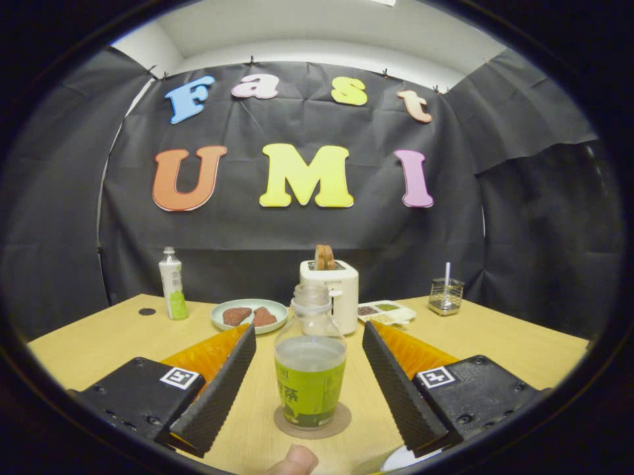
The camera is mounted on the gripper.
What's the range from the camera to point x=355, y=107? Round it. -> The camera is 0.82m from point x=355, y=107.
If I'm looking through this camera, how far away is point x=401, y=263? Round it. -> 0.81m.
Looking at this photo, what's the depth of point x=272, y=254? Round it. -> Maybe 0.74m.
